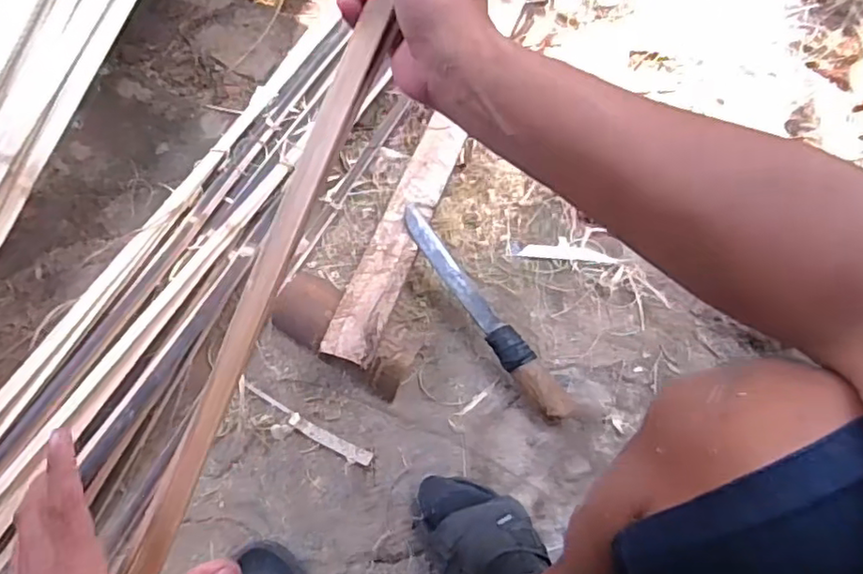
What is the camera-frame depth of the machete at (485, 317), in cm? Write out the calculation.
Edges: (405, 211), (564, 419)
Actual span across the view ≈ 31.6 cm
Apparent span = √((564 − 405)² + (419 − 211)²) = 262 px
Focal length ≈ 620 px
Depth = focal length × actual span / apparent span = 620 × 31.6 / 262 = 74.8 cm
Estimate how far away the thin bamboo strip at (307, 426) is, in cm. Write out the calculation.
Edges: (243, 390), (372, 465)
Actual span across the view ≈ 17.7 cm
Apparent span = √((372 − 243)² + (465 − 390)²) = 149 px
Depth = focal length × actual span / apparent span = 620 × 17.7 / 149 = 73.7 cm
